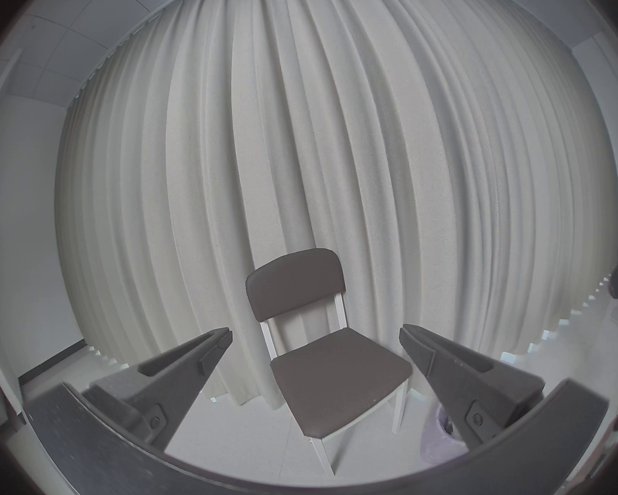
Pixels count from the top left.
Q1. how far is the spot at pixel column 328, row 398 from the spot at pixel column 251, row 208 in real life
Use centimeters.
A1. 69.0 centimeters.

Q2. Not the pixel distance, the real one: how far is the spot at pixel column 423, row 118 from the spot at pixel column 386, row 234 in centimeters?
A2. 43.1 centimeters.

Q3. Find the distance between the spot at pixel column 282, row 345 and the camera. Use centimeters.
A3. 80.0 centimeters.

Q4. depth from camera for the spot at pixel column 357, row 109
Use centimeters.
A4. 51.8 centimeters.

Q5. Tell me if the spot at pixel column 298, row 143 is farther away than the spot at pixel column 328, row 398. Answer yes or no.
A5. Yes.

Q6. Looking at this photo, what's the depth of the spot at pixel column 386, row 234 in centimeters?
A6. 57.6 centimeters.

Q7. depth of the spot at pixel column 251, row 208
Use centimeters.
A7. 68.7 centimeters.

